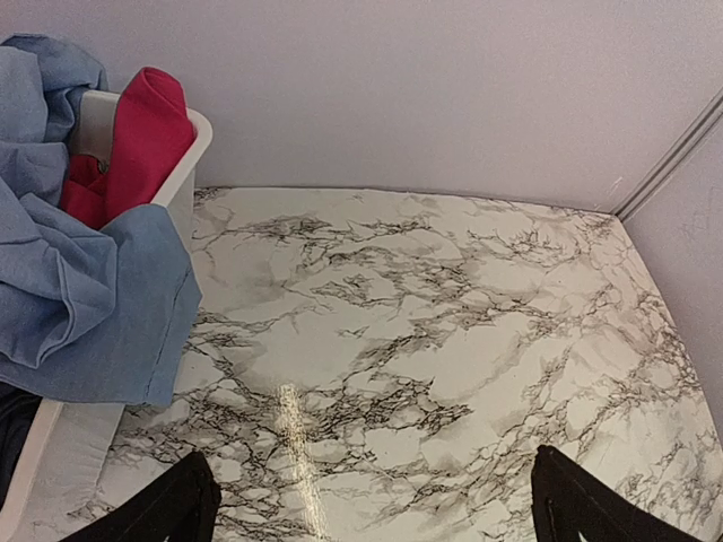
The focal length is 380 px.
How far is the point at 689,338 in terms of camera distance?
23.18 inches

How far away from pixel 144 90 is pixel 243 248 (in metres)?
0.219

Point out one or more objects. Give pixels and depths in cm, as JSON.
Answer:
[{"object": "bright red garment", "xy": [150, 129], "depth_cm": 24.2}, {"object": "large light blue shirt", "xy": [96, 298], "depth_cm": 13.9}]

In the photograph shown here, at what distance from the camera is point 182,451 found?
0.940ft

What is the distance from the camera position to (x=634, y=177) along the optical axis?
0.650 metres

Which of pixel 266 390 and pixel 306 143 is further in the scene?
pixel 306 143

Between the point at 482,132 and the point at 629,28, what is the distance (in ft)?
0.885

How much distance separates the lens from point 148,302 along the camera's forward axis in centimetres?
20.2

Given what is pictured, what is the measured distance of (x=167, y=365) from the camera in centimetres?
25.7

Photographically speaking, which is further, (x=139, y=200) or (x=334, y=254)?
(x=334, y=254)

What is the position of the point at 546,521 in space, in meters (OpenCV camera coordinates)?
(0.047, 0.064, 0.080)

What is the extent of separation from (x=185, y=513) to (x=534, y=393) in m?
0.432

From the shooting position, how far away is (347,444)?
334mm

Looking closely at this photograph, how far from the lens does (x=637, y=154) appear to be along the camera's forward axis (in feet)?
1.926

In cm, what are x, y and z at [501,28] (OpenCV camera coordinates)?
(15.0, -28.3, 35.0)

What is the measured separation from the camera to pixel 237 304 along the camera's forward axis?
38.0cm

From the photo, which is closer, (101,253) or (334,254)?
(101,253)

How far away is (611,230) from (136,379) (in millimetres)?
837
